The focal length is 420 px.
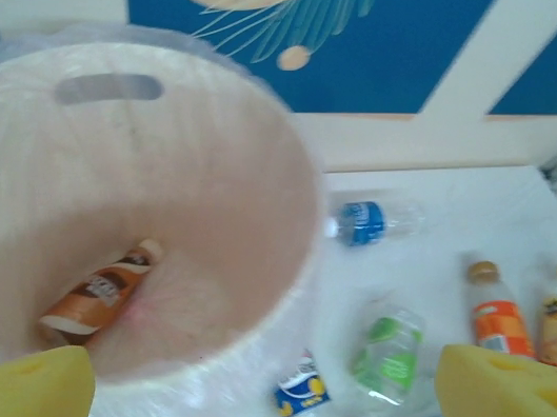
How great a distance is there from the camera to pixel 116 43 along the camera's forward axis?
0.329m

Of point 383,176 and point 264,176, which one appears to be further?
point 383,176

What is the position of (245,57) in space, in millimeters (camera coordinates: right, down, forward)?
(-38, -177, 484)

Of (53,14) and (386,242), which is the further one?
(386,242)

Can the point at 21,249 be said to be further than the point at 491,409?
Yes

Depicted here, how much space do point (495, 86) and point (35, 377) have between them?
0.700m

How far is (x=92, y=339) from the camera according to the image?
43.6cm

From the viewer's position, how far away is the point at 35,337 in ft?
1.316

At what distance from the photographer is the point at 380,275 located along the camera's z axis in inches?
24.11

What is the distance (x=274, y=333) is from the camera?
8.97 inches

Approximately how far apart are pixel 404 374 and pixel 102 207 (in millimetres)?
393

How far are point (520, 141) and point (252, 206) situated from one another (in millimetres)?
602

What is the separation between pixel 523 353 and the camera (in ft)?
1.714

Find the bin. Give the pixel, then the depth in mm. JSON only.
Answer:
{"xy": [184, 77], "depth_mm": 360}

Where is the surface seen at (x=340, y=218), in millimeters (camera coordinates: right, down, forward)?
(88, 14, 598)

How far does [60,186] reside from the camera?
0.398 metres

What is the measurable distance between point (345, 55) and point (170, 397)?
1.456 feet

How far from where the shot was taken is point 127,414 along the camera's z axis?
0.662 ft
